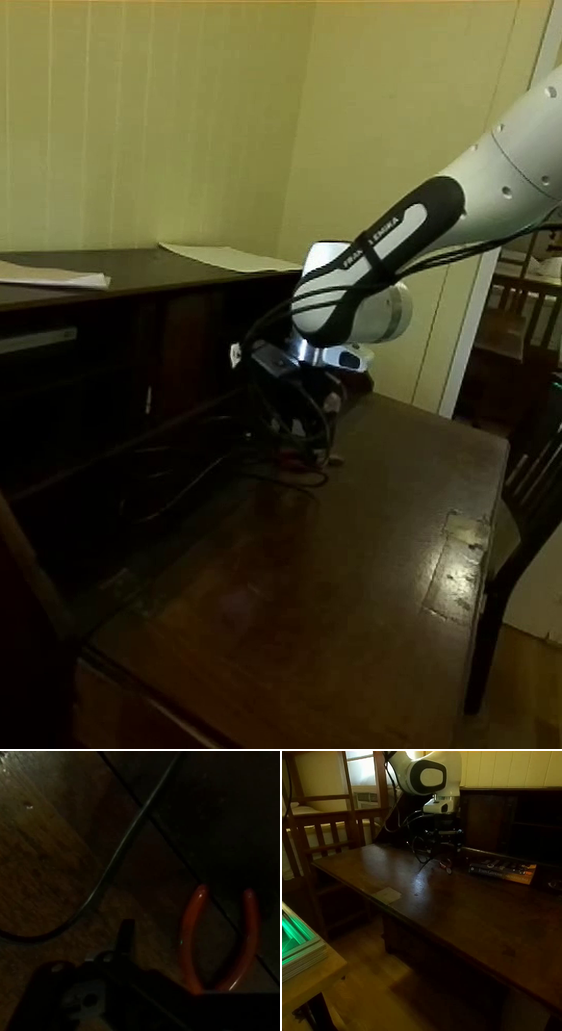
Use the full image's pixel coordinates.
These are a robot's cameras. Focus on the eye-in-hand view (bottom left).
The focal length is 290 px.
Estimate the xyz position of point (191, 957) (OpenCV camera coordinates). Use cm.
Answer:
(3.4, 4.3, 18.3)

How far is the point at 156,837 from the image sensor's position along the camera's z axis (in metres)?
0.161

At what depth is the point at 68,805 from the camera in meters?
0.159

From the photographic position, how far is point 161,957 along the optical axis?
0.186 meters

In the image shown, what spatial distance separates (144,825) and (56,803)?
0.049 meters

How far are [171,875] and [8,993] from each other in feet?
0.467

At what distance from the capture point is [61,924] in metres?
0.184

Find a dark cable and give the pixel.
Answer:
[107, 872]

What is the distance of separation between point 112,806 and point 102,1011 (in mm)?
104

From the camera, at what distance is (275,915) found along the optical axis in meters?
0.171

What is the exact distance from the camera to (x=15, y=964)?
0.198 metres

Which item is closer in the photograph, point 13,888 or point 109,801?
point 109,801

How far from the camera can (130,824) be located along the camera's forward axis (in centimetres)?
16.0

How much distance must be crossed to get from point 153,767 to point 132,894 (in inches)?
2.83

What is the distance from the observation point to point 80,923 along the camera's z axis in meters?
0.183

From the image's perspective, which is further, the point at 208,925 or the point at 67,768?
the point at 208,925

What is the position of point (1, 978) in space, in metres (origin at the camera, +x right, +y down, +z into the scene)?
(-0.094, 0.060, 0.203)
